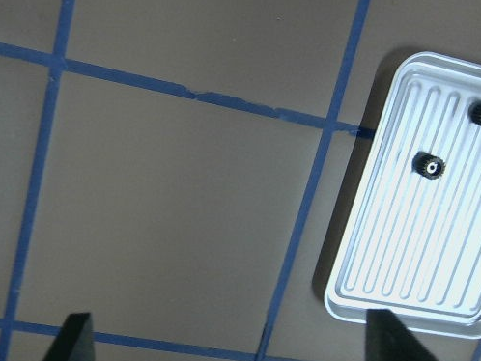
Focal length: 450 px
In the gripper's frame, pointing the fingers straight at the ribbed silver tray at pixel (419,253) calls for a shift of 210 mm right and 66 mm down.
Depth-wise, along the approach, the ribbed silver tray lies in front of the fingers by 276 mm.
